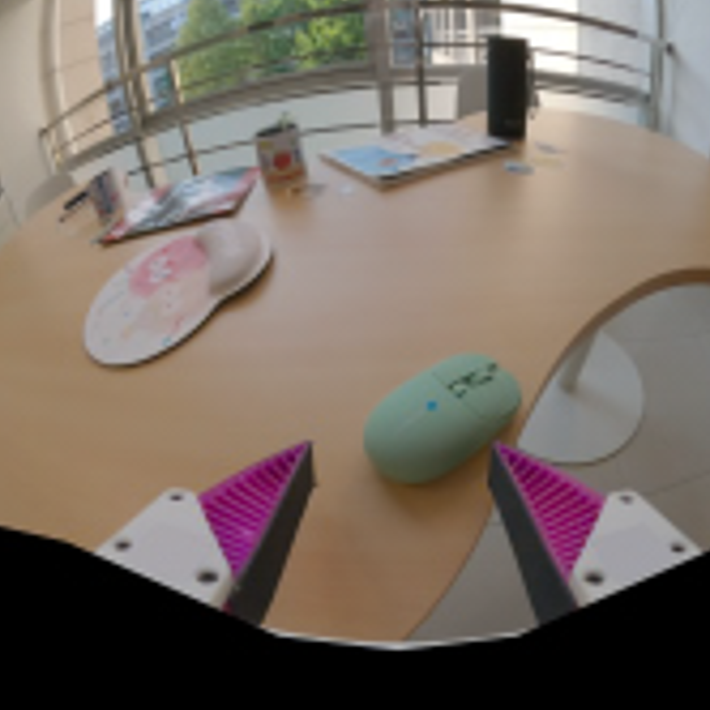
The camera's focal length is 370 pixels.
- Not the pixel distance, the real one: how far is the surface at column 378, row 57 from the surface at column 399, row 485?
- Approx. 72.5 inches.
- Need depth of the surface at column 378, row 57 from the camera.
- Approx. 52.7 inches.
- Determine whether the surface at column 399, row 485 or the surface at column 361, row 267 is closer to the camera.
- The surface at column 399, row 485.
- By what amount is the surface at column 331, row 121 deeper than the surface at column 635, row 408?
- Approx. 27.4 inches.
